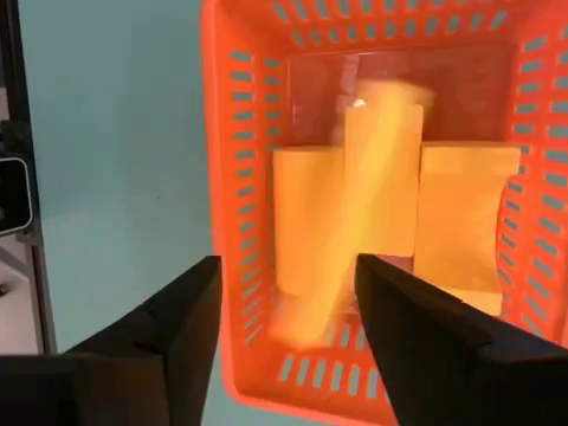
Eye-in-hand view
[INFO] the spot at x=234, y=146 or the spot at x=120, y=290 nearer camera: spot at x=234, y=146
[INFO] Euclidean distance the spot at x=561, y=57 to the spot at x=120, y=290 (inches): 9.0
[INFO] the spot at x=17, y=240 distance from lens (inches): 9.4
